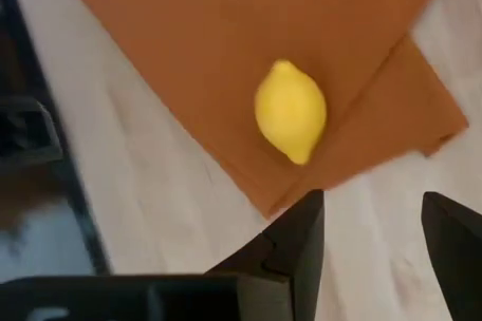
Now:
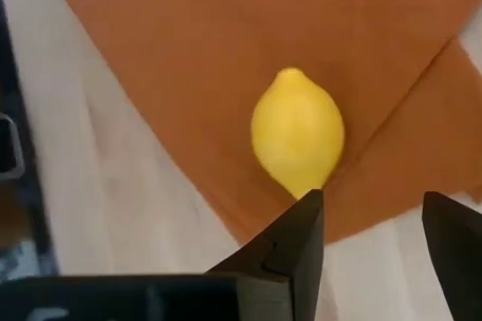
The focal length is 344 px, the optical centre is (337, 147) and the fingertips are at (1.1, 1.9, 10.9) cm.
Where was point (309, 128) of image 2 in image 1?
[300, 109]
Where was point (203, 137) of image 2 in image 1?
[214, 116]
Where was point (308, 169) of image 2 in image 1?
[301, 139]
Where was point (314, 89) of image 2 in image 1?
[302, 77]
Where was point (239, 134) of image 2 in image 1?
[243, 112]
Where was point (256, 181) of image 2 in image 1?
[260, 149]
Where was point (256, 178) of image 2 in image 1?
[260, 147]
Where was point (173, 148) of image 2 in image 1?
[190, 125]
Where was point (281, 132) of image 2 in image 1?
[279, 112]
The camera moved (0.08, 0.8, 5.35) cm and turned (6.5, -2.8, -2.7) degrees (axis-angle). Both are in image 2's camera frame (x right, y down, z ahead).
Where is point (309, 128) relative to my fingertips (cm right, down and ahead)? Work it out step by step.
In image 1: (300, 109)
Lens distortion: small
With the camera's turn undone = (300, 109) rotated by (-6.5, 2.8, 2.7) degrees = (318, 147)
Parallax in y = 147 - 128 = 19 px
Pixels from centre = 147 - 147 = 0 px
Depth = (focal length * move down - pixels from centre * move ahead) / parallax = (344 * 0.8 - 0 * 5.35) / 19 = (275.2 - 0) / 19 = 275.2 / 19 = 14.5 cm
Right of the camera = (x - centre x) * depth / focal length = (309 - 337) * 14.5 / 344 = -1.2 cm
Down from the camera = (y - centre y) * depth / focal length = (128 - 147) * 14.5 / 344 = -0.8 cm
From the fingertips = (right, down, depth) - fingertips = (-1.2, -0.8, 14.5) - (1.1, 1.9, 10.9) = (-2.3, -2.7, 3.6) cm
Is that point where the fingertips would close? no
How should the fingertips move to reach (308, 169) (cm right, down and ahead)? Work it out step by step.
In image 1: (301, 139)
Lens distortion: small
With the camera's turn undone = (301, 139) rotated by (-6.5, 2.8, 2.7) degrees = (317, 177)
Parallax in x = 317 - 308 = 9 px, too small to triangulate
Estimated depth: about 15.9 cm
Right of the camera = (x - centre x) * depth / focal length = (308 - 337) * 15.9 / 344 = -1.3 cm
Down from the camera = (y - centre y) * depth / focal length = (169 - 147) * 15.9 / 344 = 1.0 cm
From the fingertips = (right, down, depth) - fingertips = (-1.3, 1.0, 15.9) - (1.1, 1.9, 10.9) = (-2.4, -0.9, 5.0) cm
Is that point where the fingertips would close? no
